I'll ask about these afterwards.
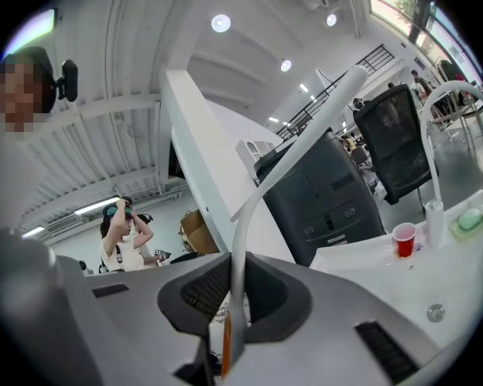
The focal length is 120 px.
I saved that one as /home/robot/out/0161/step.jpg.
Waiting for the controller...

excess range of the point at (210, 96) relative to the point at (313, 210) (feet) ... 10.6
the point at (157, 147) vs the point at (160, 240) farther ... point at (160, 240)
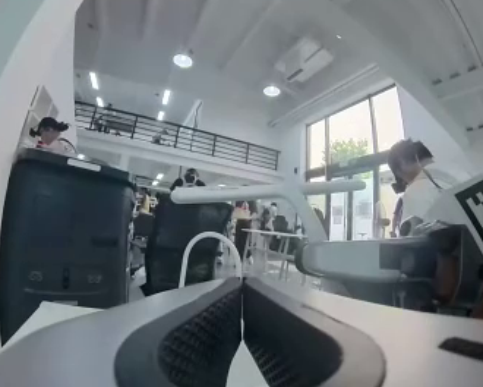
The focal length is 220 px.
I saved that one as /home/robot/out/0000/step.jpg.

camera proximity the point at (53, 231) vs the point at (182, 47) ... point at (53, 231)
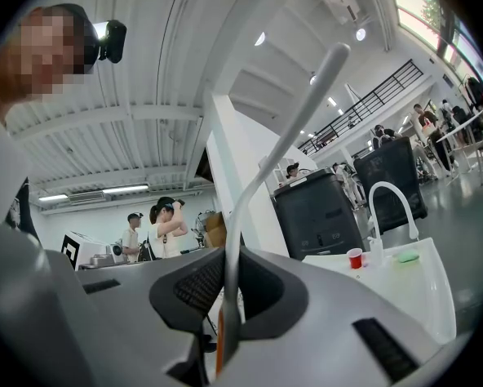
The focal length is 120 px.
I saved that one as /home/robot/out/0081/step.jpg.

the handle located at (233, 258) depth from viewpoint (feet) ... 0.3
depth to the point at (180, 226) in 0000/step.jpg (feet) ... 4.1
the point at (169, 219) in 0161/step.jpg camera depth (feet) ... 11.3
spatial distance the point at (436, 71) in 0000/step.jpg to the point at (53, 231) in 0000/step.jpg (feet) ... 11.1
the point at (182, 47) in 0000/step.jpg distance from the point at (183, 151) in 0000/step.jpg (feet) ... 9.4
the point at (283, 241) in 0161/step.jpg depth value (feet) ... 2.1
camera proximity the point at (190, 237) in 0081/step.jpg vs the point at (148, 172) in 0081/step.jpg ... point at (148, 172) in 0081/step.jpg
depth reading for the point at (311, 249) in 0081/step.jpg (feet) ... 2.7
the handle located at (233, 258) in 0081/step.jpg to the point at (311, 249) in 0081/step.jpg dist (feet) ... 3.2
